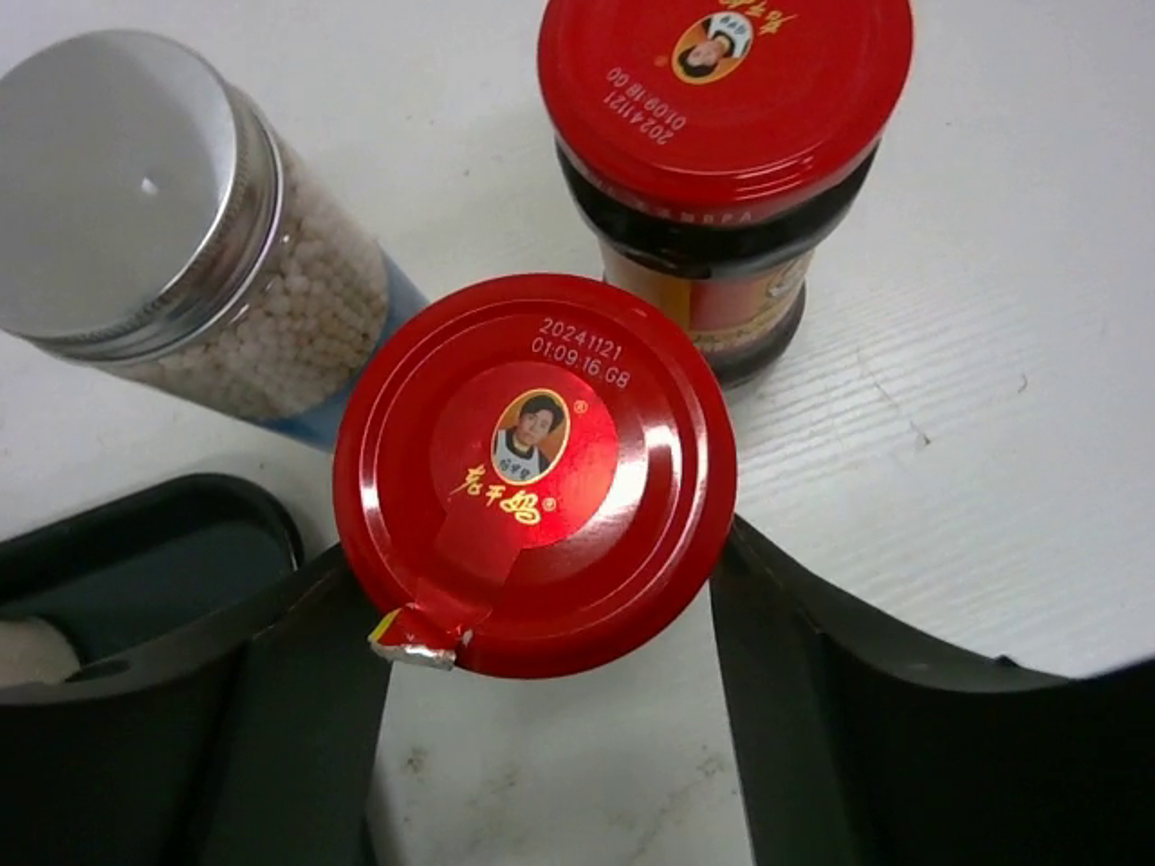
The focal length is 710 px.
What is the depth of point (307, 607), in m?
0.095
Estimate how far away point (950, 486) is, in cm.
23.0
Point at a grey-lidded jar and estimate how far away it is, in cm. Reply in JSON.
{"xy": [177, 257], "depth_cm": 11.3}
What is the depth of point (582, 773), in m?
0.228
